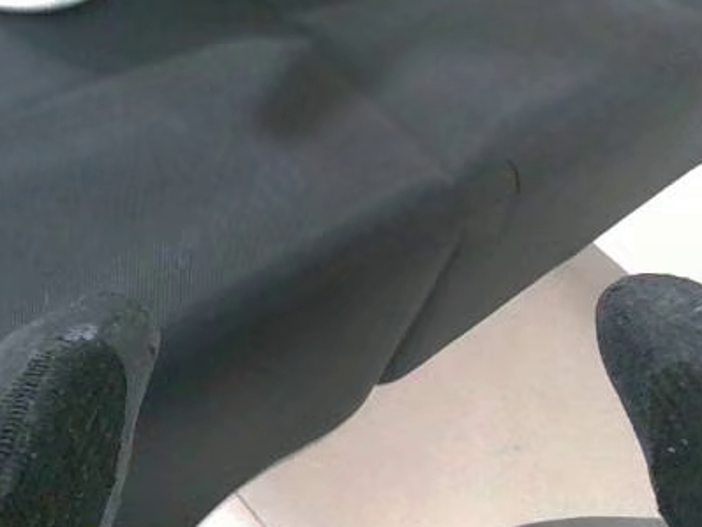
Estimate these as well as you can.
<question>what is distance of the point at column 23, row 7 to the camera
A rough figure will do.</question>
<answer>22 centimetres</answer>
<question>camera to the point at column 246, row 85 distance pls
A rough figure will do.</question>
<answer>23 centimetres</answer>
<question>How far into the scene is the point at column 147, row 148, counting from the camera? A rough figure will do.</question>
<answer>20 centimetres</answer>
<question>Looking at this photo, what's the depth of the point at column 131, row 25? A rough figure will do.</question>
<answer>23 centimetres</answer>
